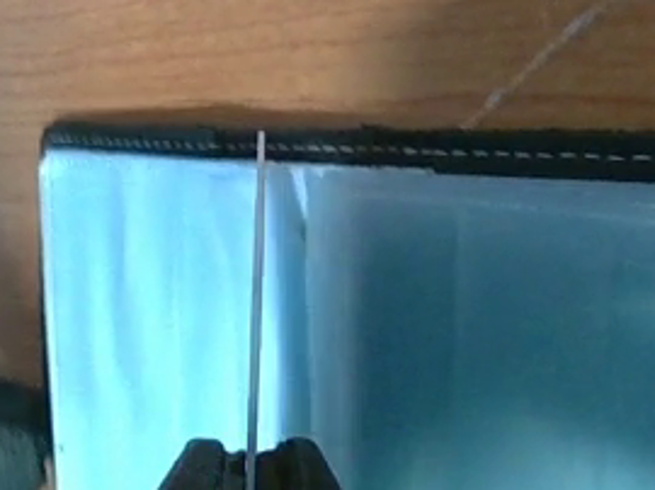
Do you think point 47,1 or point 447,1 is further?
point 47,1

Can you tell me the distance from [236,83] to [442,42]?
42 millimetres

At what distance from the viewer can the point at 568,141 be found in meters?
0.120

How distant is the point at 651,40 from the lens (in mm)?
112

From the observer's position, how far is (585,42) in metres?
0.117

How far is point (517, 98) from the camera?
4.89 inches

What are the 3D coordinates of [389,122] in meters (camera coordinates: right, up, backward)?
(0.009, 0.018, -0.138)

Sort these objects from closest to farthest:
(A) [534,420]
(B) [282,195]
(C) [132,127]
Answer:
(A) [534,420] < (B) [282,195] < (C) [132,127]

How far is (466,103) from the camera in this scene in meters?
0.129

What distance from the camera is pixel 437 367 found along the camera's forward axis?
128 mm

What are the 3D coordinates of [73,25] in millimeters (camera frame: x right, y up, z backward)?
(-52, 45, -187)

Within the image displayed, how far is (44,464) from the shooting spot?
19.5 cm

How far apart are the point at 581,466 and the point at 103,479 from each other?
0.101m

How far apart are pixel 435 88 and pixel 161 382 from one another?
0.074 meters

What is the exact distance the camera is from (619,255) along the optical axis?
109mm

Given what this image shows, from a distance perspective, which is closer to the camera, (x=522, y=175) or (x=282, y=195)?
(x=522, y=175)

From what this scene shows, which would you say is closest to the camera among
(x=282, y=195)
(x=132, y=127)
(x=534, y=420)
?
(x=534, y=420)

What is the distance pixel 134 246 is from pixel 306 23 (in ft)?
0.171

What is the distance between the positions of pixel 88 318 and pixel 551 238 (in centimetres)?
9.8

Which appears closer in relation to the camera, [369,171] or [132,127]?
[369,171]

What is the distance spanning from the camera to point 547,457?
11.9 cm

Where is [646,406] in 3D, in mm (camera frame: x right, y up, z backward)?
(35, -17, -109)
